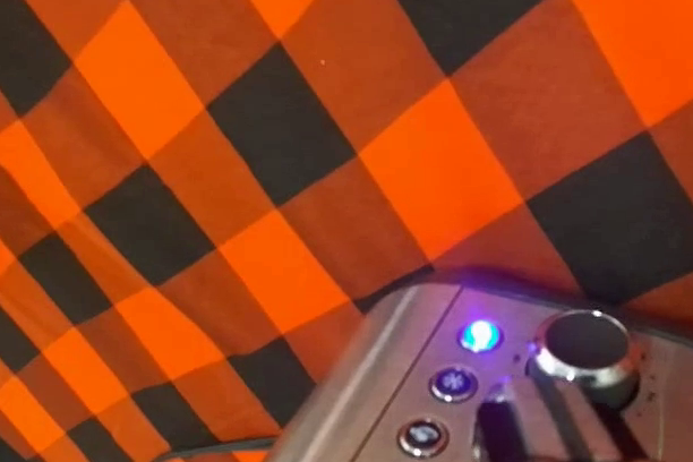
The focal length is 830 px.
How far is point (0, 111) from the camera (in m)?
0.327
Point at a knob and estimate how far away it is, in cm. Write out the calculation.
Pixel: (588, 354)
Endpoints: (538, 330), (637, 373)
Span in pixels = √((637 - 538)² + (373 - 330)²) = 108 px
True span ≈ 2.6 cm
Distance from the camera = focal length · true span / span in pixels = 830 · 2.6 / 108 = 20.0 cm
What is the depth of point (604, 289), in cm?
24.7
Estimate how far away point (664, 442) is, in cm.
19.8
